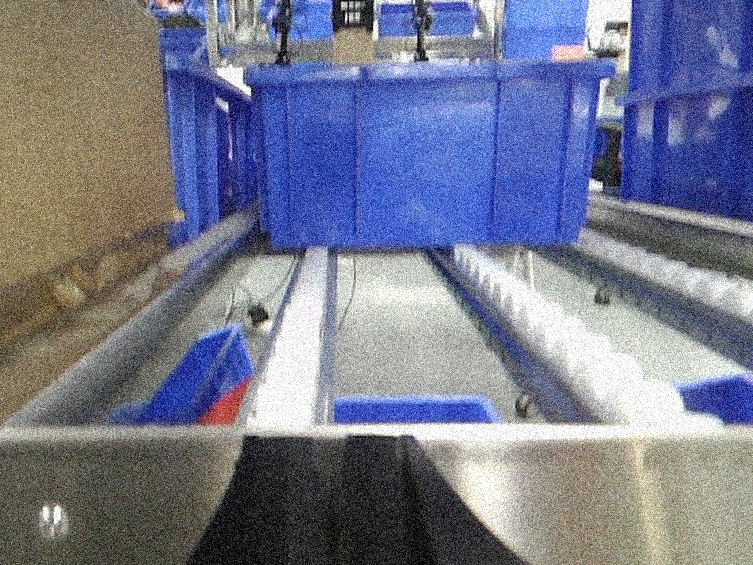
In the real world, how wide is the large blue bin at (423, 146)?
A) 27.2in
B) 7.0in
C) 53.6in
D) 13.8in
B
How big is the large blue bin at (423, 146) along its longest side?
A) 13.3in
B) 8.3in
A
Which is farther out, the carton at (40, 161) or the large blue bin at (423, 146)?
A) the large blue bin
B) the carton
A
